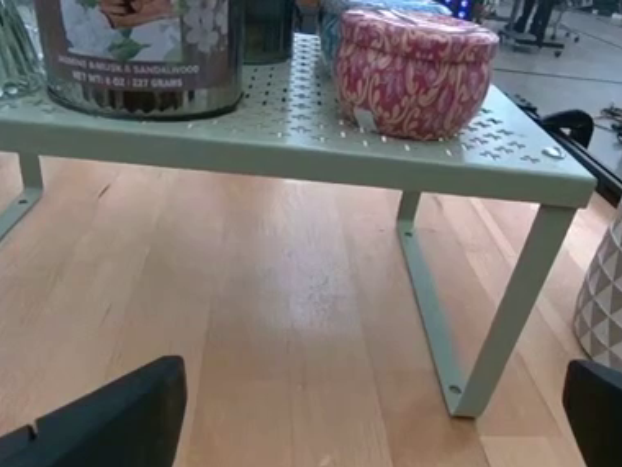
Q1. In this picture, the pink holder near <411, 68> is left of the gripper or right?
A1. right

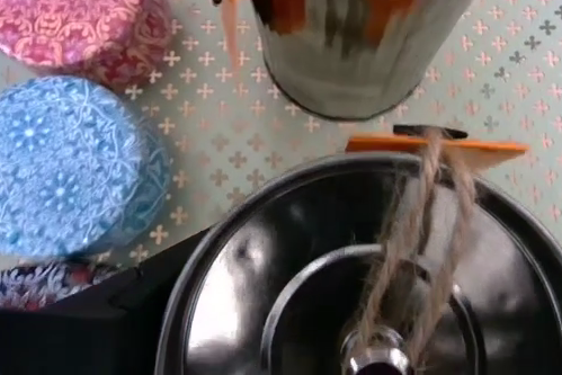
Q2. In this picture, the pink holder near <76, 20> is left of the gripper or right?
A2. left

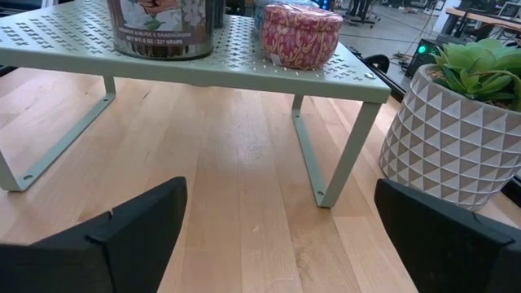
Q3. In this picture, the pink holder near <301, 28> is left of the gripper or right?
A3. right

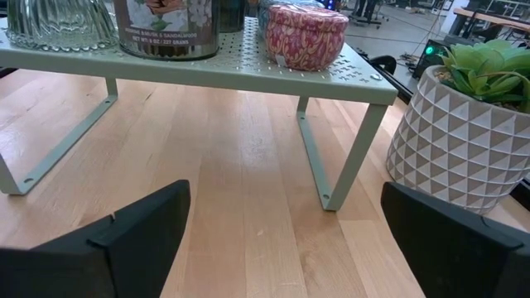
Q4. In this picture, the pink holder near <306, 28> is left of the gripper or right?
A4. right

